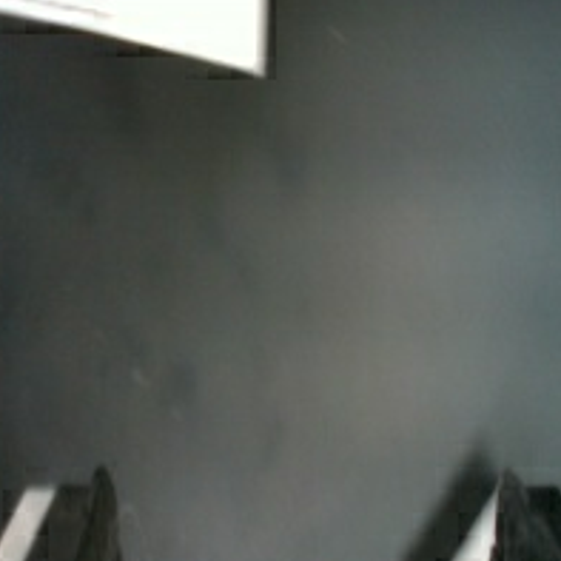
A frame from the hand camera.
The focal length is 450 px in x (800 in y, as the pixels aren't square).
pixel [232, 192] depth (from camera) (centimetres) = 15.3
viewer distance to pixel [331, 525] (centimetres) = 17.9
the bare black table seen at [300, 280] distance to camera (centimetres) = 16.2
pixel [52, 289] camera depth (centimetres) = 14.9
